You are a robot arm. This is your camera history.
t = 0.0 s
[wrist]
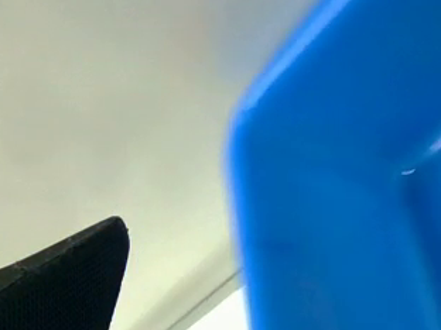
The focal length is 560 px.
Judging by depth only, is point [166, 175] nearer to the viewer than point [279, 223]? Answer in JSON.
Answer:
{"value": false}
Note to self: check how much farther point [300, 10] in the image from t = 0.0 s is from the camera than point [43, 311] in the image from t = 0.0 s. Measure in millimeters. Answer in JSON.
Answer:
{"value_mm": 259}
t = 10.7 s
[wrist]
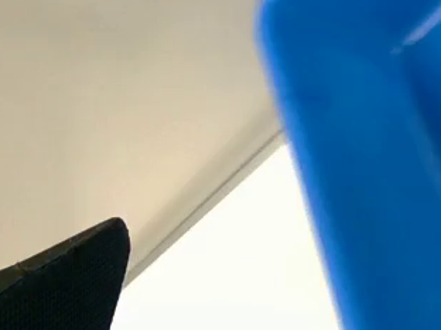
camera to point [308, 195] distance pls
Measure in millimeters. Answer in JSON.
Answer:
{"value_mm": 382}
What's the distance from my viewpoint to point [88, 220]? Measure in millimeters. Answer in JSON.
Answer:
{"value_mm": 775}
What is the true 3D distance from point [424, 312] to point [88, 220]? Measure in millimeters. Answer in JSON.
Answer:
{"value_mm": 523}
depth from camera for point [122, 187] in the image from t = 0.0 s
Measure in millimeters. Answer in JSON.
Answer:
{"value_mm": 508}
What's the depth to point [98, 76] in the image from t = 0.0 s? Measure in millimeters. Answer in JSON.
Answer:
{"value_mm": 404}
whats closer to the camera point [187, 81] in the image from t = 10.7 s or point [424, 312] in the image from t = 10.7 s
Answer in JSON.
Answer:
{"value": "point [424, 312] in the image from t = 10.7 s"}
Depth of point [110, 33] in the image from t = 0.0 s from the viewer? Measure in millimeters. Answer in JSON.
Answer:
{"value_mm": 374}
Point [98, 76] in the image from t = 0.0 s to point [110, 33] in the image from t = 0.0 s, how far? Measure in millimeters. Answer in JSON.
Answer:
{"value_mm": 40}
